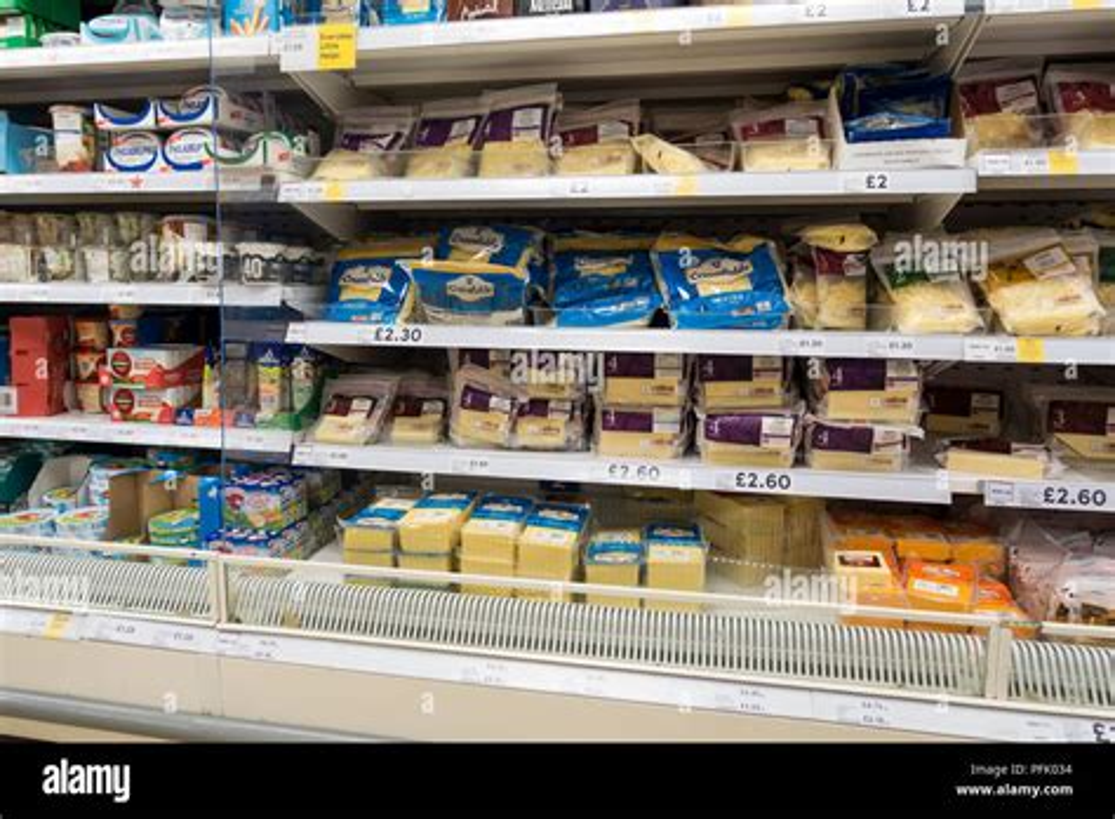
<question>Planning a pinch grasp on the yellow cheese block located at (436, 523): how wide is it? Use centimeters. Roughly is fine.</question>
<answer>11 cm</answer>
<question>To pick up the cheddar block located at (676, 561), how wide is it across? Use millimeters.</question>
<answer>104 mm</answer>
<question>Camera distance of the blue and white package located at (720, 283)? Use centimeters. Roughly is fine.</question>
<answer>156 cm</answer>
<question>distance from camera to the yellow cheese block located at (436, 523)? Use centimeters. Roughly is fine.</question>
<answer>156 cm</answer>
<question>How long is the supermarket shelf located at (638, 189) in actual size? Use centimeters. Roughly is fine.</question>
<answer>117 cm</answer>
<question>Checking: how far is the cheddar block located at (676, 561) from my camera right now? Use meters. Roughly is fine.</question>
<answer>1.51 m</answer>
